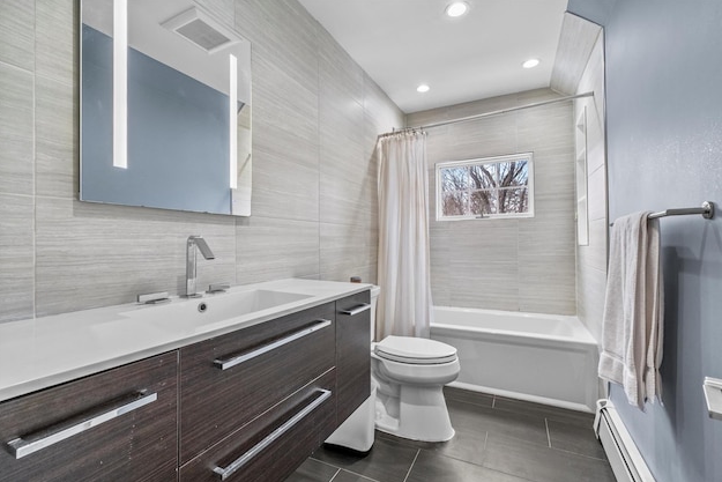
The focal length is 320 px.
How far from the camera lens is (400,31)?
217 centimetres

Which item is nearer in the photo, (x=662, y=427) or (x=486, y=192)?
(x=662, y=427)

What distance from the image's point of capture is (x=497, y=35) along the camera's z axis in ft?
7.26

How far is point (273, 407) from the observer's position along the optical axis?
0.95 metres

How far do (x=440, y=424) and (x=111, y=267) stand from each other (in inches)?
70.7

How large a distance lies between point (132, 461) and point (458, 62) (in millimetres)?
2931

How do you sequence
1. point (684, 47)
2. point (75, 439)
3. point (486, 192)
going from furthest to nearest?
point (486, 192), point (684, 47), point (75, 439)

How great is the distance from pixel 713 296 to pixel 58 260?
1.88 meters

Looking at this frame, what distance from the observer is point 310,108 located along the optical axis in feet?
6.62

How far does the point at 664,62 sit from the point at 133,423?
1.89 metres

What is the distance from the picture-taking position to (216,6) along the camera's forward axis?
142 centimetres

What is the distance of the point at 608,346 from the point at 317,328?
120 centimetres

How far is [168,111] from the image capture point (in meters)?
1.22

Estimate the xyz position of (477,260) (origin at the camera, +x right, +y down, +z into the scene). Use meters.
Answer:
(1.15, 0.19, 3.16)

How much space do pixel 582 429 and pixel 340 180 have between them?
2219mm

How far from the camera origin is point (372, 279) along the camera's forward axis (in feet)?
9.11

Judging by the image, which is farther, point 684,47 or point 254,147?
point 254,147

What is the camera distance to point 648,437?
1.35 meters

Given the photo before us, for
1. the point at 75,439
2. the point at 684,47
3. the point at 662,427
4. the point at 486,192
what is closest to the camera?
the point at 75,439

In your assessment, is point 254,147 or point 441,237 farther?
point 441,237

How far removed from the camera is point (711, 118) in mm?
893

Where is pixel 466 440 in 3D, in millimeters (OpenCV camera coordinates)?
(600, 1142, 1824)

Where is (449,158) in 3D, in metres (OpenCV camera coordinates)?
(0.93, -0.85, 3.34)
